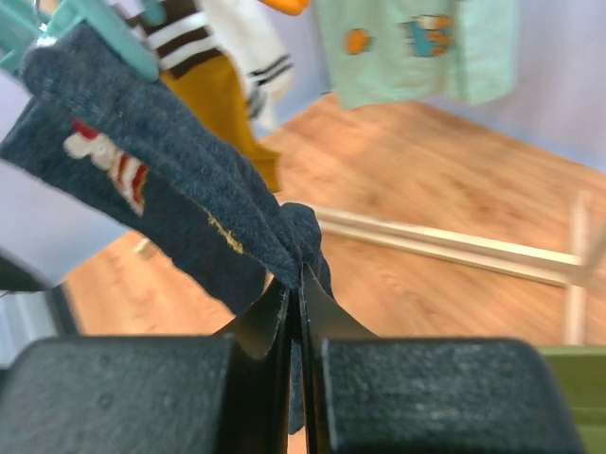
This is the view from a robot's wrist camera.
- Straight-line distance, point (497, 69) to point (585, 95) in millimeters?
- 198 mm.
- Which sits closer to the camera, point (585, 95) or point (497, 69), in this frame?
- Point (497, 69).
- Determine whether point (374, 270) is positioned at a distance of less than 890 mm from the camera. Yes or no?
- Yes.
- What's the camera's distance to point (496, 265) in millimeters?
- 445 mm.
